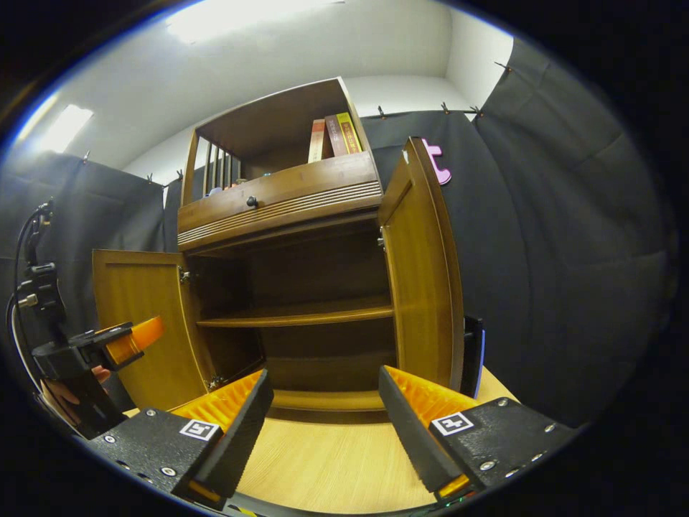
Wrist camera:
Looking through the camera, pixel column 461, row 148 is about 0.909 metres away.
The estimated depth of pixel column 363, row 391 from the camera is 0.569 metres.
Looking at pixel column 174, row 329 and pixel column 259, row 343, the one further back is pixel column 259, row 343.
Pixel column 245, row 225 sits 0.503 metres from the camera.
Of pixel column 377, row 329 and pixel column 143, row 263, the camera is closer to pixel column 143, row 263.
